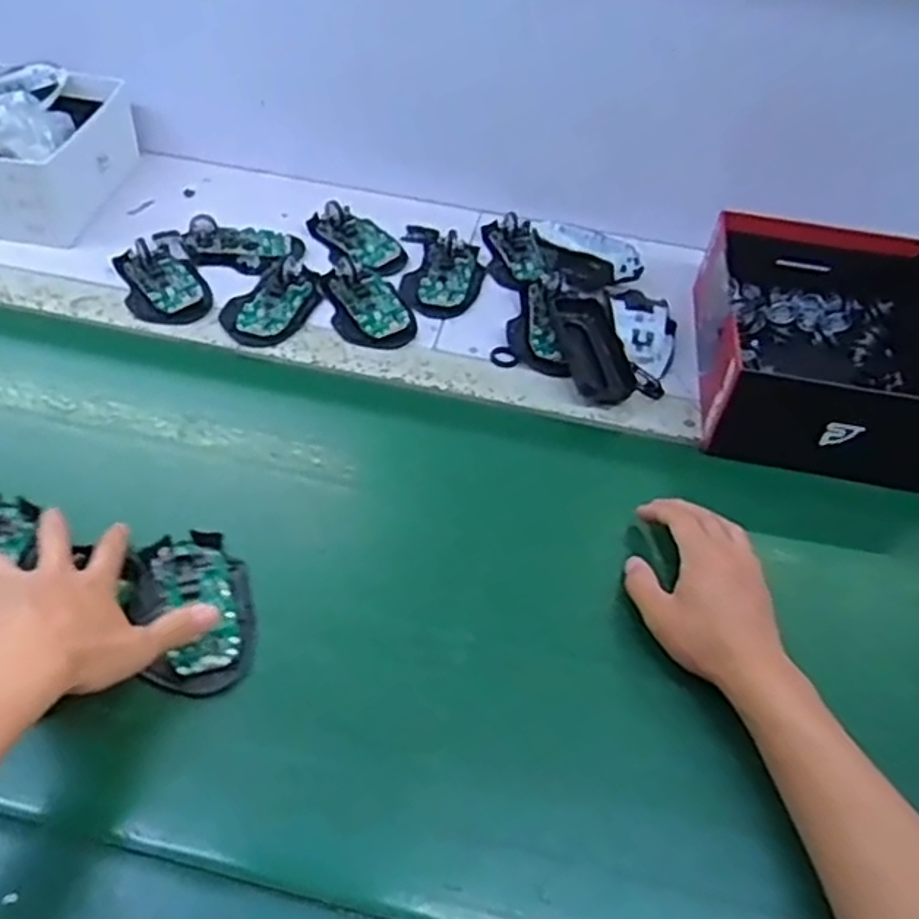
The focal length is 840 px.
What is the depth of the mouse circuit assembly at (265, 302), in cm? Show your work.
Opposite edges: (234, 339), (316, 274)
Physical size ~ 9.6 cm
Size in pixels = sqrt((316 - 234)**2 + (339 - 274)**2) = 105 px
Distance from the camera = focal length * physical size / size in pixels = 840 * 9.6 / 105 = 76.8 cm
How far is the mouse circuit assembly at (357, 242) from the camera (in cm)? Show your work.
Opposite edges: (311, 216), (404, 267)
Physical size ~ 10.6 cm
Size in pixels = sqrt((404 - 311)**2 + (267 - 216)**2) = 106 px
Distance from the camera = focal length * physical size / size in pixels = 840 * 10.6 / 106 = 84.0 cm
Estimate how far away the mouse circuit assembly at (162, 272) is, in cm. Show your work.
Opposite edges: (137, 238), (184, 324)
Physical size ~ 9.2 cm
Size in pixels = sqrt((184 - 137)**2 + (324 - 238)**2) = 98 px
Distance from the camera = focal length * physical size / size in pixels = 840 * 9.2 / 98 = 78.9 cm
